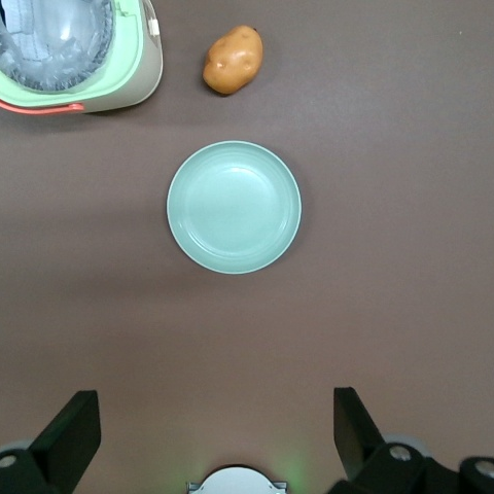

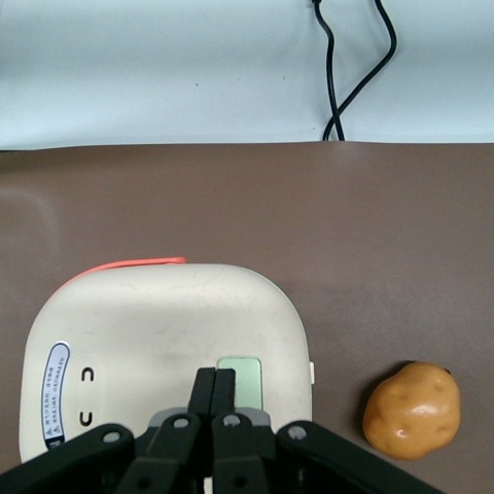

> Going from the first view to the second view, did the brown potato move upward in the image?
No.
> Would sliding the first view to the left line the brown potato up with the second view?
No.
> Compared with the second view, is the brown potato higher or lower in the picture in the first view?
Higher.
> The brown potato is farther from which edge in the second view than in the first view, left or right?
Left.
